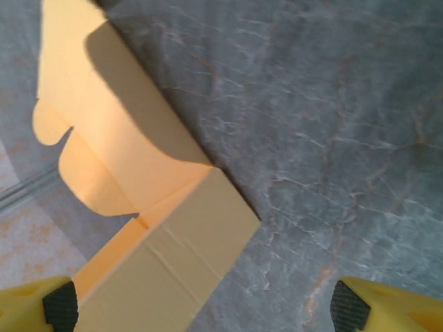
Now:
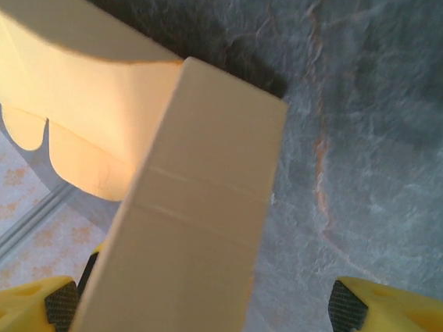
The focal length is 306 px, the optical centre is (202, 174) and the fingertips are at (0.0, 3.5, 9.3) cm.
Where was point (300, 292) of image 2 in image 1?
out of view
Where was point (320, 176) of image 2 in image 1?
[317, 290]
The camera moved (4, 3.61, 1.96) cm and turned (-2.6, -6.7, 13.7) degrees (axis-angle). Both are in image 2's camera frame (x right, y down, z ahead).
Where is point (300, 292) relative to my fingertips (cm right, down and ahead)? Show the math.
Match in image 1: out of view, so can't triangulate
Estimated depth ≈ 25.7 cm
Right of the camera = (x − centre x) × depth ÷ focal length = (300 − 202) × 25.7 ÷ 306 = 8.2 cm
Down from the camera = (y − centre y) × depth ÷ focal length = (292 − 174) × 25.7 ÷ 306 = 9.9 cm
Offset = (right, down, depth) − fingertips = (8.2, 9.9, 25.7) − (0.0, 3.5, 9.3) = (8.2, 6.4, 16.4) cm
Is that point where the fingertips would close? no
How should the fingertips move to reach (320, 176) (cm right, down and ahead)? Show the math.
Match in image 1: (317, 290)
Lens distortion: small
With the camera's turn undone = (317, 290) rotated by (2.6, 6.7, -13.7) degrees = (382, 245)
Disparity in y = 245 − 176 = 69 px
Pixels from centre = 245 − 174 = 71 px
Depth = (focal length × move down − pixels from centre × move ahead) ÷ disparity = (306 × 3.61 − 71 × 1.96) ÷ 69 = (1104.66 − 139.16) ÷ 69 = 965.5 ÷ 69 = 14.0 cm
Right of the camera = (x − centre x) × depth ÷ focal length = (320 − 202) × 14.0 ÷ 306 = 5.4 cm
Down from the camera = (y − centre y) × depth ÷ focal length = (176 − 174) × 14.0 ÷ 306 = 0.1 cm
Offset = (right, down, depth) − fingertips = (5.4, 0.1, 14.0) − (0.0, 3.5, 9.3) = (5.4, -3.4, 4.7) cm
Is that point where the fingertips would close? no
